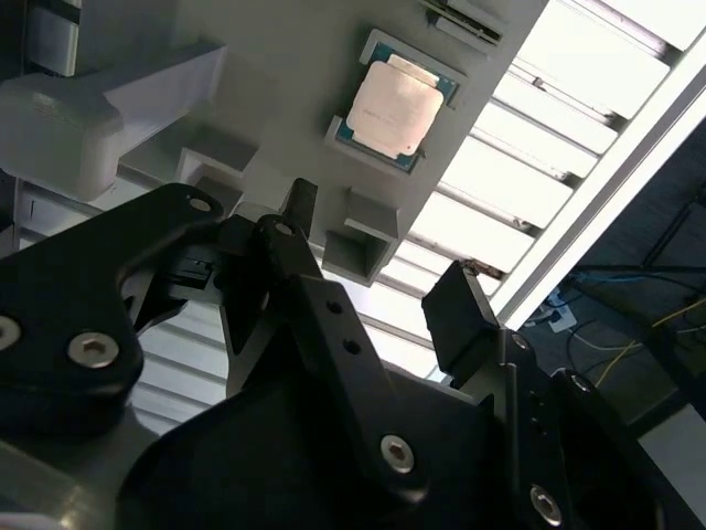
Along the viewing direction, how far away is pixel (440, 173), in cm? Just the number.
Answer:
27
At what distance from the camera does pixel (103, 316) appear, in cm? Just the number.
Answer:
7
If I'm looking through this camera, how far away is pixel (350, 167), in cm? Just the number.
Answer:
27
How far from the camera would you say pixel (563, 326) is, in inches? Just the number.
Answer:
52
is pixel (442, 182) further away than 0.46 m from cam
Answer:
No.
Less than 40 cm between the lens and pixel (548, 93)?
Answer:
Yes.
